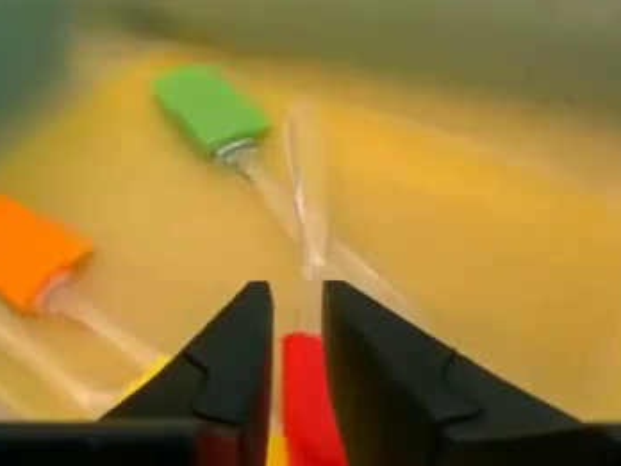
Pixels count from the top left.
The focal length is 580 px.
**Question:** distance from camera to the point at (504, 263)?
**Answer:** Roughly 19.6 cm.

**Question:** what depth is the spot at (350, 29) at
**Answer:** Roughly 23.4 cm.

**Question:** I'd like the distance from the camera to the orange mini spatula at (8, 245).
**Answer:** Roughly 19.5 cm.

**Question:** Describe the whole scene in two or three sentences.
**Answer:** Several small spatulas with clear handles and brightly coloured heads, including green, orange and red, lie on a yellowish surface. Black gripper fingers reach in from the bottom of the view, close to the red head. The picture is rather blurry.

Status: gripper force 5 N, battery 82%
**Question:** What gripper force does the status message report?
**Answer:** 5 N

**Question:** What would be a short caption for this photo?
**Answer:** Gripper over colourful mini spatulas

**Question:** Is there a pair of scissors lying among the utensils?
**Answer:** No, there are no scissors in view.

